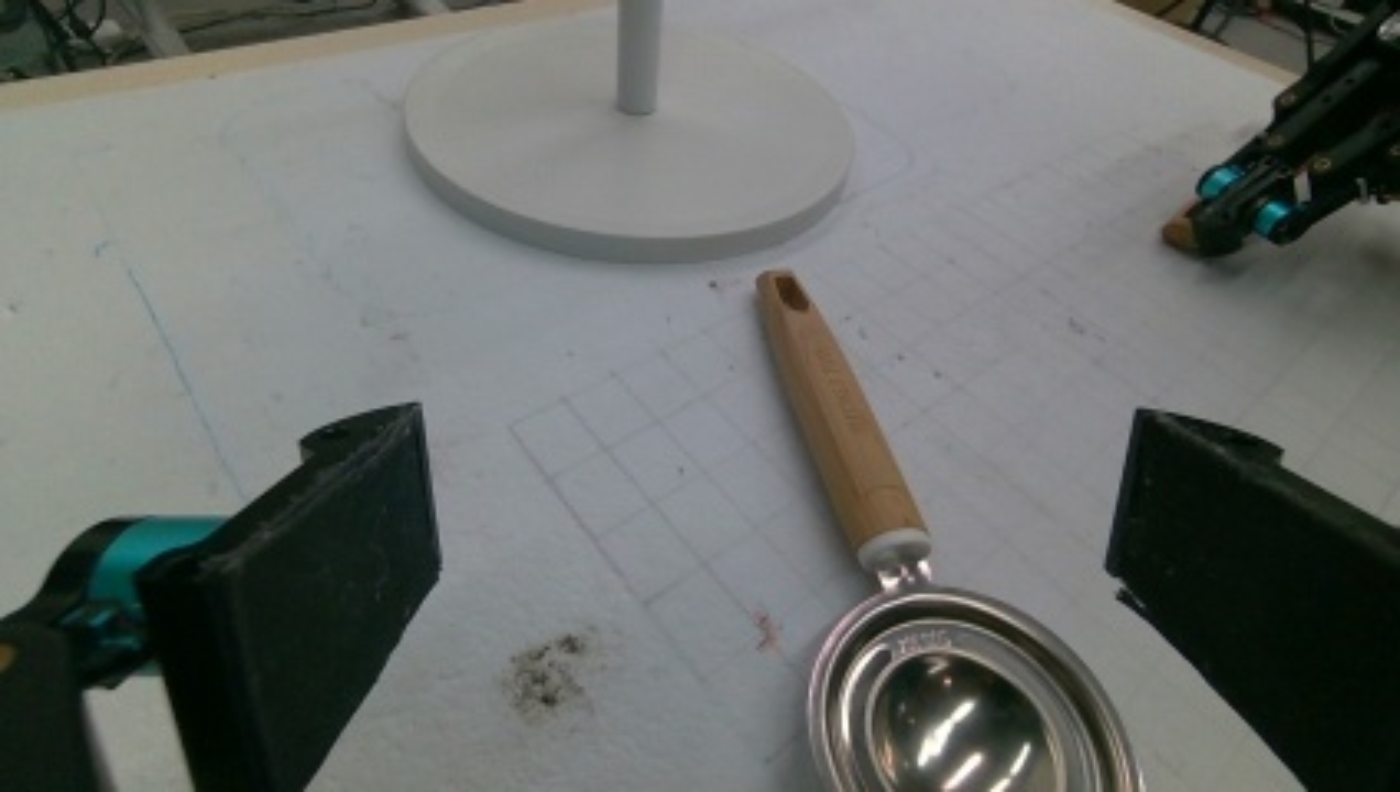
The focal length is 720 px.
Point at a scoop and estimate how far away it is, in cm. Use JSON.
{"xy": [959, 704], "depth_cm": 16.9}
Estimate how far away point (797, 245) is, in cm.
30.0
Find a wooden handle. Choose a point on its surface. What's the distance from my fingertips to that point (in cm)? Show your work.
Where the fingertips would meet: pixel (761, 443), depth ≈ 11.4 cm
Wooden handle: pixel (866, 490), depth ≈ 19.6 cm
Ahead = object depth - fingertip depth = 19.6 - 11.4 = 8.2 cm
Right of the fingertips ≈ 3.6 cm
Down from the fingertips ≈ 1.8 cm
Total distance = √(ahead² + right² + down²) = √(8.2² + 3.6² + 1.8²) = 9.1 cm
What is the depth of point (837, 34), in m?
0.458
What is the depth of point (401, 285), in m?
0.257
